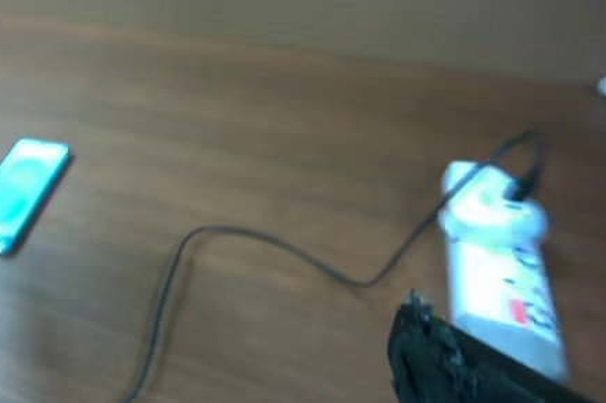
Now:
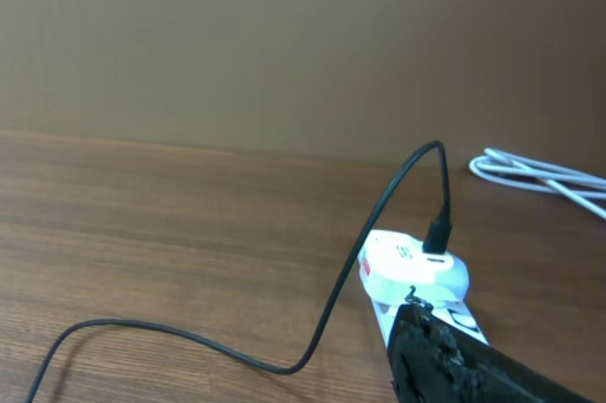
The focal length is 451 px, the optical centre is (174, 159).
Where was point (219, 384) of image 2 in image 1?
[304, 285]
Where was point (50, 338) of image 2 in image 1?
[176, 237]
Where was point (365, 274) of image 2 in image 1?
[444, 212]
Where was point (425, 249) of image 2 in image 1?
[505, 197]
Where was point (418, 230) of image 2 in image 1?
[513, 160]
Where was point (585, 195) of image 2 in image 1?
out of view
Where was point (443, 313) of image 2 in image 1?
[507, 256]
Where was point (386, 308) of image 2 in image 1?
[455, 240]
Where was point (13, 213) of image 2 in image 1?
[137, 122]
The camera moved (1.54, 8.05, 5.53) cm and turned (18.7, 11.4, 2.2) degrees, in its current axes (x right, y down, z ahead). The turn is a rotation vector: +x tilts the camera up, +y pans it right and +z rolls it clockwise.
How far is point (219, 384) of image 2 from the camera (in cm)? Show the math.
Match in image 1: (304, 285)
Lens distortion: small
Without the rotation = (304, 285) rotated by (-18.7, -11.4, -2.2) degrees = (231, 453)
Parallax in y = 453 - 384 = 69 px
Pixels from centre = 453 - 159 = 294 px
Depth = (focal length * move down - pixels from centre * move ahead) / parallax = (451 * 8.05 - 294 * 5.53) / 69 = (3630.55 - 1625.82) / 69 = 2004.73 / 69 = 29.1 cm
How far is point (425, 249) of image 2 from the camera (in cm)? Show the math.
Match in image 1: (505, 197)
Lens distortion: small
Without the rotation = (505, 197) rotated by (-18.7, -11.4, -2.2) degrees = (405, 330)
Parallax in y = 330 - 249 = 81 px
Pixels from centre = 330 - 159 = 171 px
Depth = (focal length * move down - pixels from centre * move ahead) / parallax = (451 * 8.05 - 171 * 5.53) / 81 = (3630.55 - 945.63) / 81 = 2684.92 / 81 = 33.1 cm
